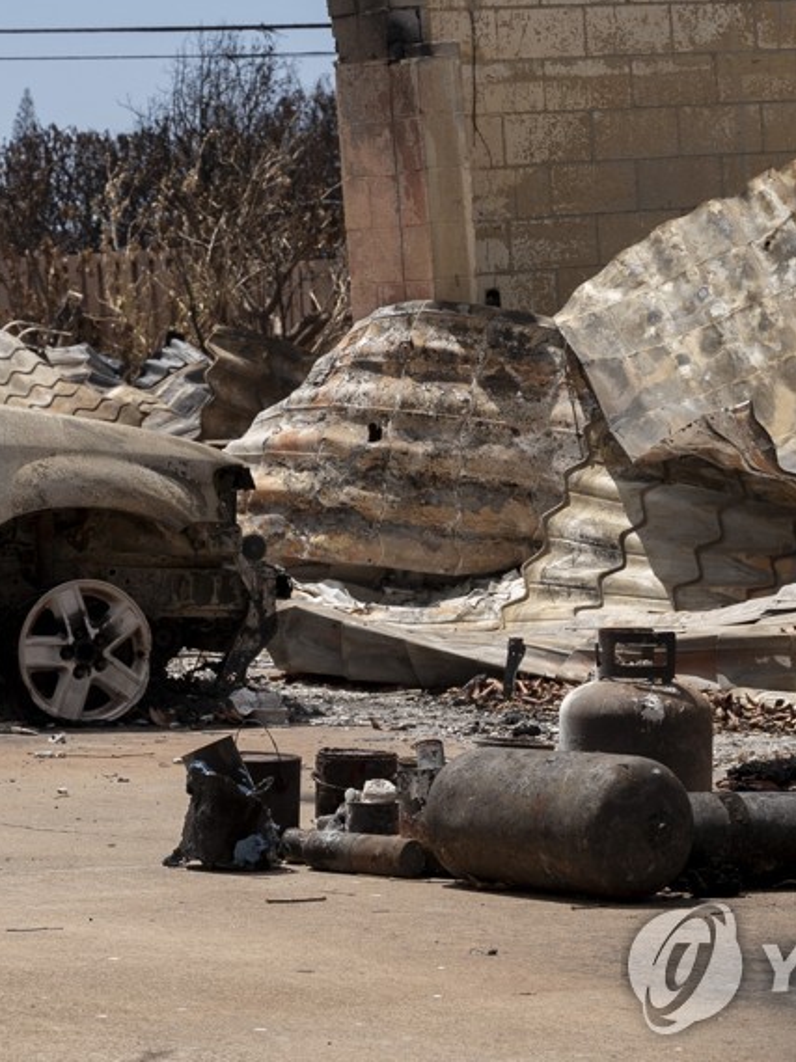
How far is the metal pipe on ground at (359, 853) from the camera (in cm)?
689.6
